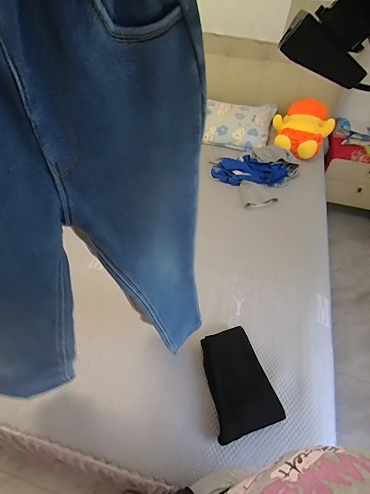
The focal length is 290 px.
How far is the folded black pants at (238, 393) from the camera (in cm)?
86.4
